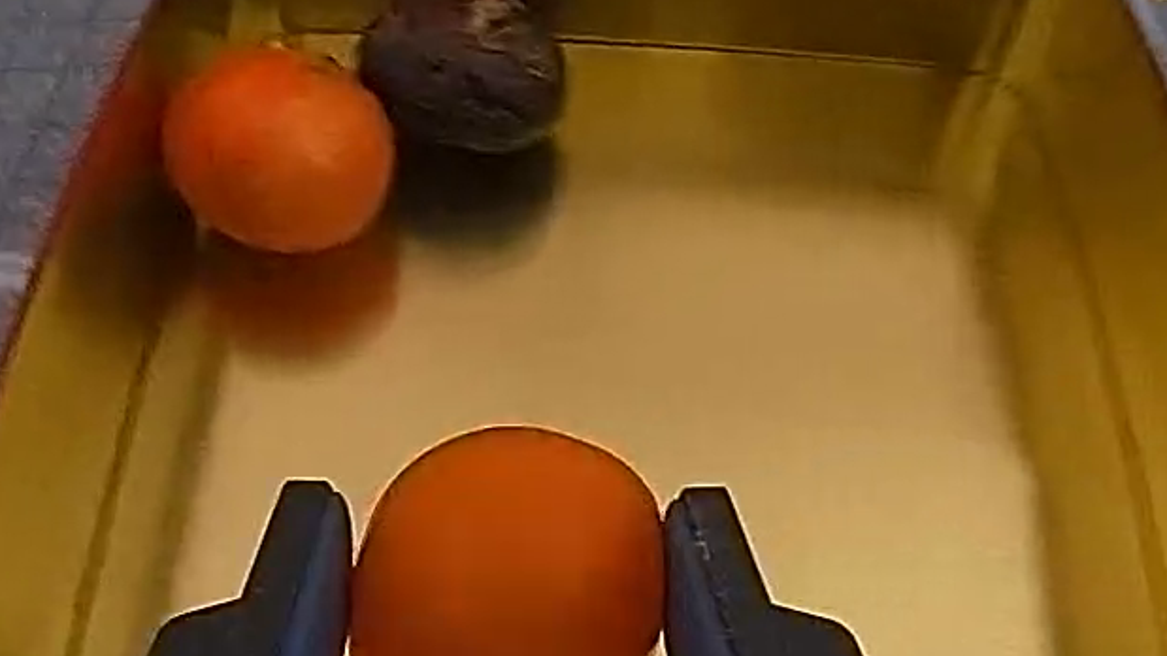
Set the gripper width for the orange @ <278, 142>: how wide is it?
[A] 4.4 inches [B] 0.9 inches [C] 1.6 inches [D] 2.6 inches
C
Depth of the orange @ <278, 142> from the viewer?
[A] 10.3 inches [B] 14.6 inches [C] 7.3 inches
C
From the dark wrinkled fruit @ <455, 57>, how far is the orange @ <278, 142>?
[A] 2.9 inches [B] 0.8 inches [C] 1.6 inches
C
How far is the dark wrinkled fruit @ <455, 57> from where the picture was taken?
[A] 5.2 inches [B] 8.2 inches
B
